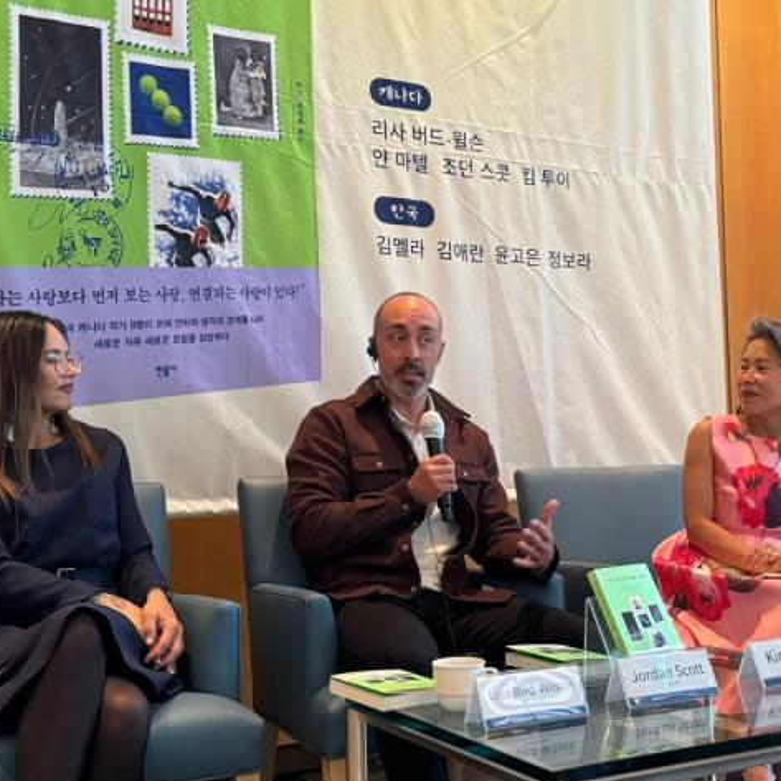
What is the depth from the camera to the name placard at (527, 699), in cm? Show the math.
Edge pixels: (468, 706), (586, 693)
Physical size across the line of sight ≈ 18.2 cm
Size in pixels = √((586 - 468)² + (706 - 693)²) = 119 px
Focal length ≈ 1190 px
Distance = focal length · physical size / size in pixels = 1190 · 18.2 / 119 = 182.0 cm
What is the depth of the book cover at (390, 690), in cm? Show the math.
Edge pixels: (329, 692), (434, 687)
Physical size across the line of sight ≈ 17.9 cm
Size in pixels = √((434 - 329)² + (692 - 687)²) = 105 px
Distance = focal length · physical size / size in pixels = 1190 · 17.9 / 105 = 202.9 cm
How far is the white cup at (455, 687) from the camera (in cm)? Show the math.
Edge pixels: (458, 656), (458, 711)
Physical size across the line of sight ≈ 8.9 cm
Size in pixels = 711 - 656 = 55 px
Distance = focal length · physical size / size in pixels = 1190 · 8.9 / 55 = 192.6 cm
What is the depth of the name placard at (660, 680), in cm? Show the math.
Edge pixels: (619, 685), (714, 674)
Physical size across the line of sight ≈ 15.8 cm
Size in pixels = √((714 - 619)² + (685 - 674)²) = 96 px
Distance = focal length · physical size / size in pixels = 1190 · 15.8 / 96 = 195.9 cm
